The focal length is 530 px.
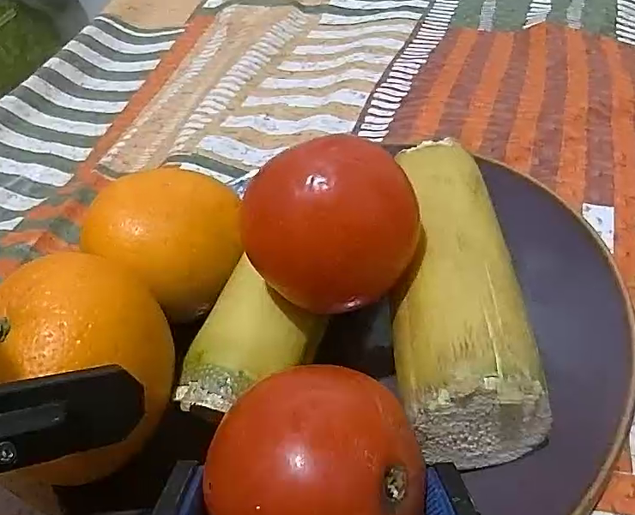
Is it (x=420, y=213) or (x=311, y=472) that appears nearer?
(x=311, y=472)

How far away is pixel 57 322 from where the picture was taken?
120 mm

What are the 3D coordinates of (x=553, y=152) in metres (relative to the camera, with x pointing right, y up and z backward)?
(0.100, 0.048, -0.209)

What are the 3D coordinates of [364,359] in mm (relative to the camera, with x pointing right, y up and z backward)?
(14, -31, -161)

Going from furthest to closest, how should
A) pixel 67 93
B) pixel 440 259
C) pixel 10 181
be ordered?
pixel 67 93 → pixel 10 181 → pixel 440 259

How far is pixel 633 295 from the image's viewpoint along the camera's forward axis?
15.5cm

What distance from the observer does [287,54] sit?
0.337m

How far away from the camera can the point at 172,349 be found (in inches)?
5.57

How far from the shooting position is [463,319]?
0.124 metres

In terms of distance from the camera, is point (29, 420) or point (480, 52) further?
point (480, 52)

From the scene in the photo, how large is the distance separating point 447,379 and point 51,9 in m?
1.684

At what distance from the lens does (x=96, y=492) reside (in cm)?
14.0

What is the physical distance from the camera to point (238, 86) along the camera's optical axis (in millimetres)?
310

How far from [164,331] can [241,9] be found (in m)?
0.330

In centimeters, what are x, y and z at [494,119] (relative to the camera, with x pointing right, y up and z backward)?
(8.3, 6.7, -23.7)

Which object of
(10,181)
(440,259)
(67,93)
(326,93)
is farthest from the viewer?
(67,93)

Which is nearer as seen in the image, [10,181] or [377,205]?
[377,205]

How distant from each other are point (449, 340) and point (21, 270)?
119 millimetres

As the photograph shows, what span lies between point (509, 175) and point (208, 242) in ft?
0.364

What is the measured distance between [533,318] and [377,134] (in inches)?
5.26

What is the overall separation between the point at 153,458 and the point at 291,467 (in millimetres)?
73

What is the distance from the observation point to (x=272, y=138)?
0.267m

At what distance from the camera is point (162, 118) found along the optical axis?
32.2 centimetres
